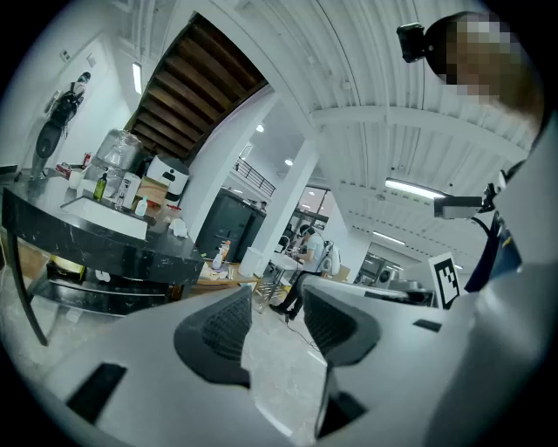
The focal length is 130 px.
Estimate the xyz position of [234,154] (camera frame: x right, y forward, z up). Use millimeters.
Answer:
(-442, 1192, 682)

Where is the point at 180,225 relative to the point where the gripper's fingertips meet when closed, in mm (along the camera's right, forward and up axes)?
(-640, 621, 32)

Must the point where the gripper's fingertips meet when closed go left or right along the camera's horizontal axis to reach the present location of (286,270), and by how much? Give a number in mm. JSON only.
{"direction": "right", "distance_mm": 96}

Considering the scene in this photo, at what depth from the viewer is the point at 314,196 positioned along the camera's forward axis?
276.39 inches

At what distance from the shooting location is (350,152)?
1960 mm

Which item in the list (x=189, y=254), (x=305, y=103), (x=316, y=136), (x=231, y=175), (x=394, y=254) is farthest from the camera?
(x=231, y=175)

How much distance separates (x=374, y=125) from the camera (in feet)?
4.105

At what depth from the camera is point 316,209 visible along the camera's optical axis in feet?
22.157

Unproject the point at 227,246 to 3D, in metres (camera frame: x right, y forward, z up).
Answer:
(-0.414, 1.031, -0.199)

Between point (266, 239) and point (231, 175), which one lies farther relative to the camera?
point (231, 175)

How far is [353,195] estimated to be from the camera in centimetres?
325.3

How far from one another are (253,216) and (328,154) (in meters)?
1.729

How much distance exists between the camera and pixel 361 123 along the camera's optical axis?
134.1cm

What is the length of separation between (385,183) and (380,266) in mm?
4934

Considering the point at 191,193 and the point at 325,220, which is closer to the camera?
the point at 191,193

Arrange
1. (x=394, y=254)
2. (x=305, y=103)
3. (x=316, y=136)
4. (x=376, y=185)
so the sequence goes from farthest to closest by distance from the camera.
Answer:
1. (x=394, y=254)
2. (x=376, y=185)
3. (x=316, y=136)
4. (x=305, y=103)

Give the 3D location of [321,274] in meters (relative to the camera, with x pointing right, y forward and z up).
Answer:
(0.577, 1.658, -0.704)

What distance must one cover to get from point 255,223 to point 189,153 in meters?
1.958

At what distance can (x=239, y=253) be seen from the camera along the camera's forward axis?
6.345 ft

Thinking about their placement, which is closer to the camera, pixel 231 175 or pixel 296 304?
pixel 296 304

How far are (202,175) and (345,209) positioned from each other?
4303mm

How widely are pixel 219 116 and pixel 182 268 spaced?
218.1 cm

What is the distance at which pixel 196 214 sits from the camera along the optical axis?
1.138 meters

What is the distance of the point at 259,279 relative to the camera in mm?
1172

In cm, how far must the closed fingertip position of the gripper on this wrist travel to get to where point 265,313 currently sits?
197.8

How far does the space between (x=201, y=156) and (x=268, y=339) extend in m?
2.819

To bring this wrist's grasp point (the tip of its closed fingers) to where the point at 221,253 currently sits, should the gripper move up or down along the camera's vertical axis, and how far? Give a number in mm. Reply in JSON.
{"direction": "down", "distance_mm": 193}
